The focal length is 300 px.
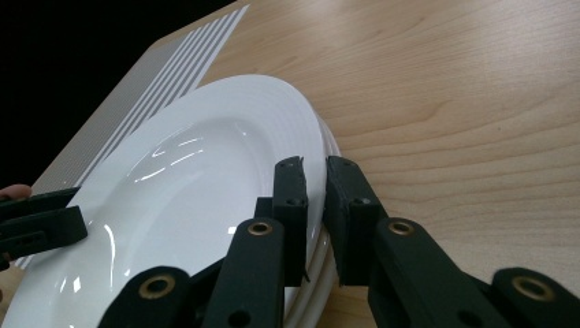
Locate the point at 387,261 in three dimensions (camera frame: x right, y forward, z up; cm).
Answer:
(2.1, 6.4, -2.1)

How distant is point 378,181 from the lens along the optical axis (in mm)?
165

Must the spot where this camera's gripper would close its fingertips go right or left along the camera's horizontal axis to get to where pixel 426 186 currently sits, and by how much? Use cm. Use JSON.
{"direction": "right", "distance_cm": 6.0}

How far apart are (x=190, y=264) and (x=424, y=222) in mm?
133

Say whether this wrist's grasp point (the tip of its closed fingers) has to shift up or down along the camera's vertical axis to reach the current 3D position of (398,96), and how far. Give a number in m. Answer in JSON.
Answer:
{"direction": "up", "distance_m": 0.051}

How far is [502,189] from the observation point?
0.130 metres

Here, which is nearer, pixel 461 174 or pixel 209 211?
pixel 461 174

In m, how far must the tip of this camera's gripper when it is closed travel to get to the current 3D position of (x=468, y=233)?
0.073

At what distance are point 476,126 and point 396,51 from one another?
97mm

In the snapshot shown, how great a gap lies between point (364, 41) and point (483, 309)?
0.242 metres

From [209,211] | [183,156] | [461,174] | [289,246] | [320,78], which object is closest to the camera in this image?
[289,246]

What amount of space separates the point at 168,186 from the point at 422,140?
6.88 inches

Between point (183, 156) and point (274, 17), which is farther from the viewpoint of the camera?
point (274, 17)

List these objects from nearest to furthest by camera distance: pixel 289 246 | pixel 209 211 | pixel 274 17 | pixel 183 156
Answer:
1. pixel 289 246
2. pixel 209 211
3. pixel 183 156
4. pixel 274 17

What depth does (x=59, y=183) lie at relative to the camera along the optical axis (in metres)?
0.425

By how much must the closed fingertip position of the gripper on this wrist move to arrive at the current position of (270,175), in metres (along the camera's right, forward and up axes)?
(-0.019, 0.052, 0.000)

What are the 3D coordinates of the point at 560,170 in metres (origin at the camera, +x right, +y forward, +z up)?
(0.113, 0.123, -0.003)

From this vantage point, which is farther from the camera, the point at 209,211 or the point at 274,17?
the point at 274,17

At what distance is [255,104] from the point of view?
0.177 metres

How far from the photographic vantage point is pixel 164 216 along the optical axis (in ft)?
0.691

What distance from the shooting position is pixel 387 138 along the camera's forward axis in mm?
179

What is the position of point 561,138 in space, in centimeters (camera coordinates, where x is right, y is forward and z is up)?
(12.0, 13.0, 1.1)

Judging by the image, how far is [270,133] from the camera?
0.157 m

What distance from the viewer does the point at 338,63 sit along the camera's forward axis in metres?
0.251

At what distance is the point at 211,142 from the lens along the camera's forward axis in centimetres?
20.7

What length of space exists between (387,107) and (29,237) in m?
0.237

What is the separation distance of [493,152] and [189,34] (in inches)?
21.82
